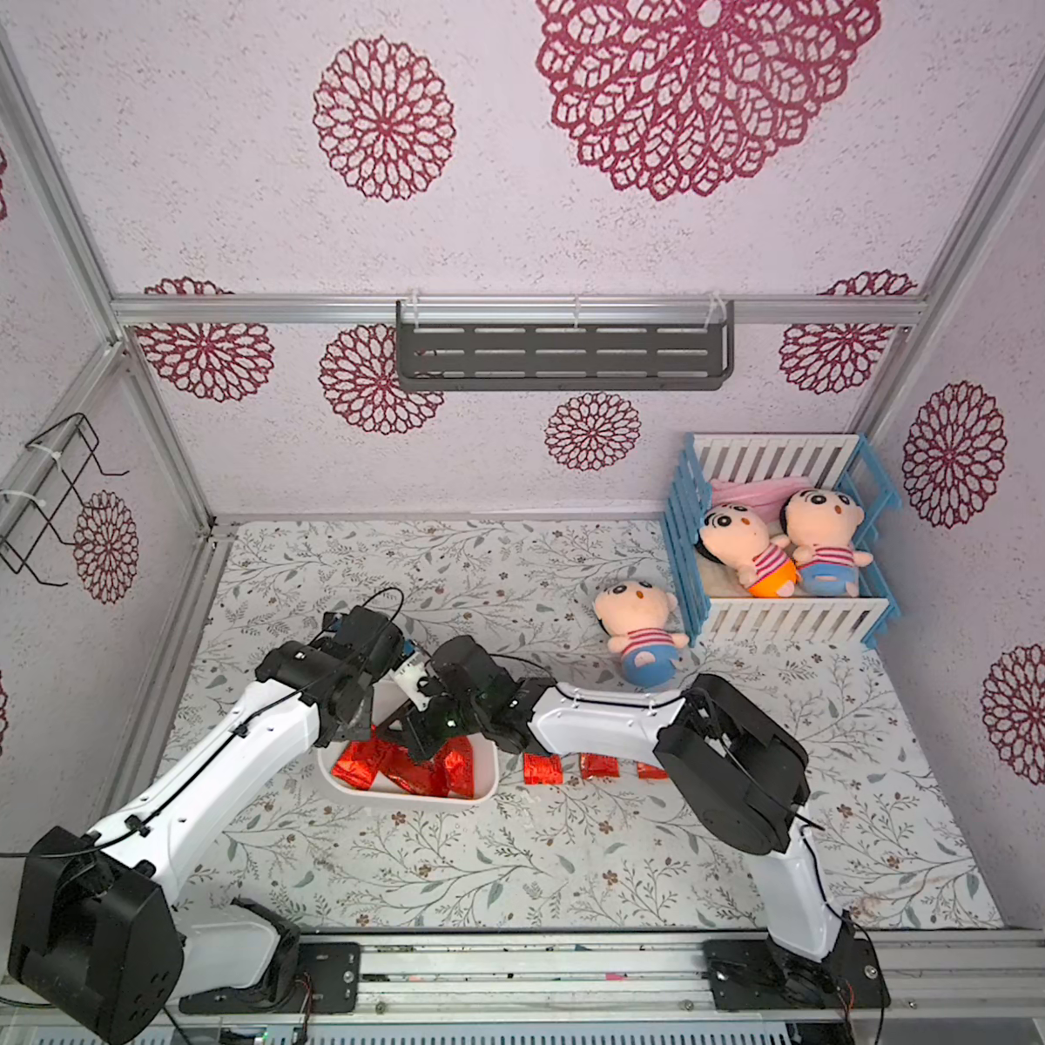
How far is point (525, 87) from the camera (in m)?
0.757
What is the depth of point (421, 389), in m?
1.085
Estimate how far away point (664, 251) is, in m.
0.910
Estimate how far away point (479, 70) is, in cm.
74.8
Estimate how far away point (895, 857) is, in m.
0.847
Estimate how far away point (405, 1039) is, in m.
0.723
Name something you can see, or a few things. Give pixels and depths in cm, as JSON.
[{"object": "blue white toy crib", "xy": [770, 539], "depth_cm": 104.6}, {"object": "plush doll orange pants", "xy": [737, 535], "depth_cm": 103.5}, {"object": "pink blanket", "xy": [770, 497], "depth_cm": 112.2}, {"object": "plush doll blue pants crib", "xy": [825, 523], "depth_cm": 101.7}]
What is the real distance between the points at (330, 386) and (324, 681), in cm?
66.1
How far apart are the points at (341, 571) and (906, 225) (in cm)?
99.2
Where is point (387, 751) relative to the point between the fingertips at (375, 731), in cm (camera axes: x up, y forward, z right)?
-2.4, -1.4, 1.9
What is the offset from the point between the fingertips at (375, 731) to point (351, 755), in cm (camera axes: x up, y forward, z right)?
-2.5, -3.1, -2.7
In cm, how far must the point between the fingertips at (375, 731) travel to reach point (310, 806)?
14.2
